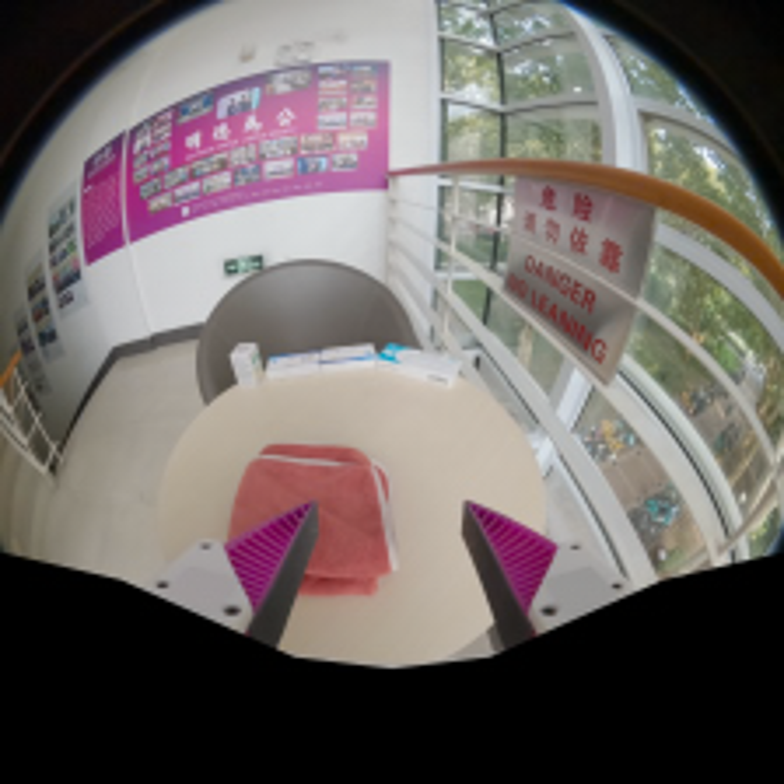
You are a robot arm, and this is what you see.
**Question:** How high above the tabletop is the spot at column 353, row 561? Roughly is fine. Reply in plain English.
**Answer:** Its height is 49 mm.

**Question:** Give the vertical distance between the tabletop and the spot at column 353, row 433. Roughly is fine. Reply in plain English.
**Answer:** It's 0 mm up.

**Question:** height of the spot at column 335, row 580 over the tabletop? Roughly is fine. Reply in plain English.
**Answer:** It's 24 mm up.

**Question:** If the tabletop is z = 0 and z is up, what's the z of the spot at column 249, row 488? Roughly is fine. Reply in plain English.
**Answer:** Its height is 46 mm.

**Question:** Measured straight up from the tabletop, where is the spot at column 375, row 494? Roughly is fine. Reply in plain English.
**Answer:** Its height is 53 mm.

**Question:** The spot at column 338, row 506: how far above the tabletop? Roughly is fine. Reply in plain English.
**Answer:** Its height is 48 mm.

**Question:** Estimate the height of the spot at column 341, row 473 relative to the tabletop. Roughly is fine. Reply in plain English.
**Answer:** It's 50 mm up.

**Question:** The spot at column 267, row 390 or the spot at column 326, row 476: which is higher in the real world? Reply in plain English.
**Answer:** It's the spot at column 326, row 476.

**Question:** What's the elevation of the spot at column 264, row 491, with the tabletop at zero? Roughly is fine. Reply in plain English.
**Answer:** Its height is 45 mm.

